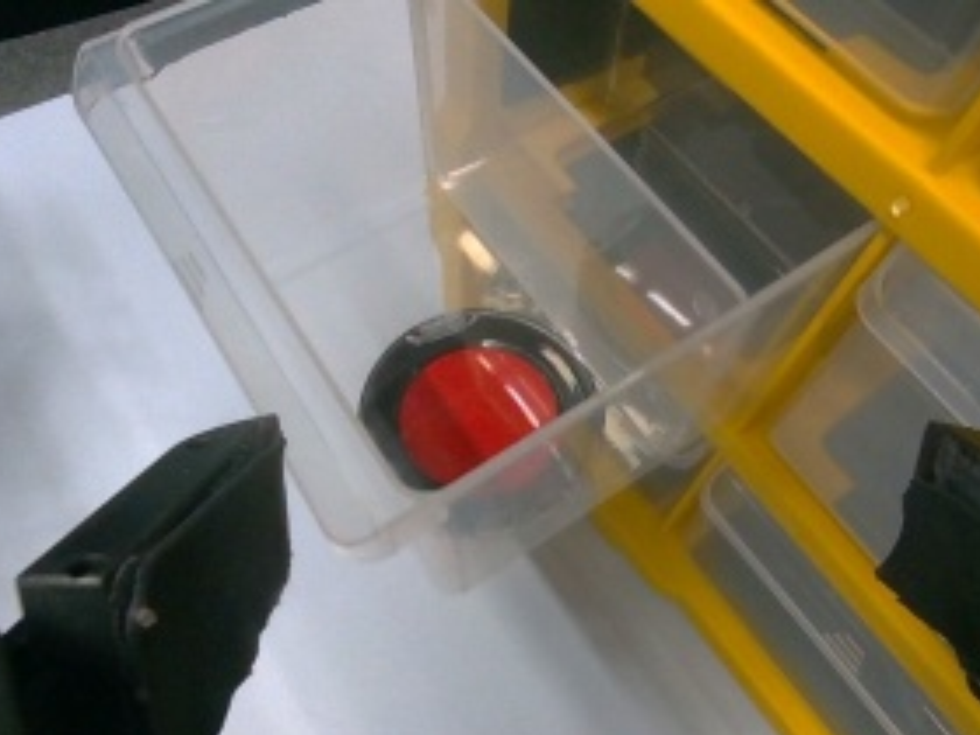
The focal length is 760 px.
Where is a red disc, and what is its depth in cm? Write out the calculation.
Location: (477, 400)
Edge pixels: (406, 443), (530, 365)
Size in the image = sqrt((530 - 406)^2 + (443 - 365)^2) = 146 px
Actual size: about 3.8 cm
Depth = focal length * actual size / size in the image = 760 * 3.8 / 146 = 19.8 cm
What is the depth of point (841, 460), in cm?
17.8
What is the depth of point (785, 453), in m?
0.194
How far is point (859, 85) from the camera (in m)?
0.126
